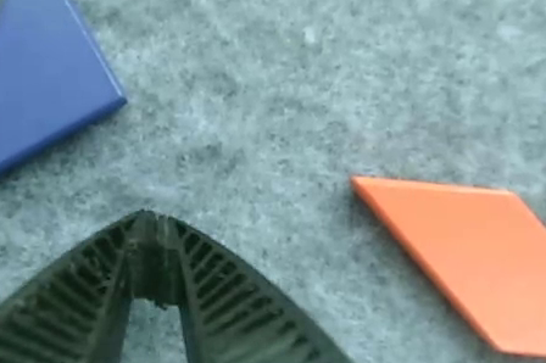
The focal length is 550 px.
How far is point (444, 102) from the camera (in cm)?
13.7
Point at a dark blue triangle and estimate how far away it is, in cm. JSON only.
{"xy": [27, 76], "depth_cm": 12.6}
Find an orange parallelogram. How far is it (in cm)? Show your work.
Position in the image: (471, 256)
Opposite edges: (437, 288), (527, 207)
Apparent size = √((527 - 437)² + (288 - 207)²) = 121 px
Actual size ≈ 2.7 cm
Distance from the camera = focal length · actual size / apparent size = 550 · 2.7 / 121 = 12.3 cm
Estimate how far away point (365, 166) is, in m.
0.134
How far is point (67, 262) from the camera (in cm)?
10.4
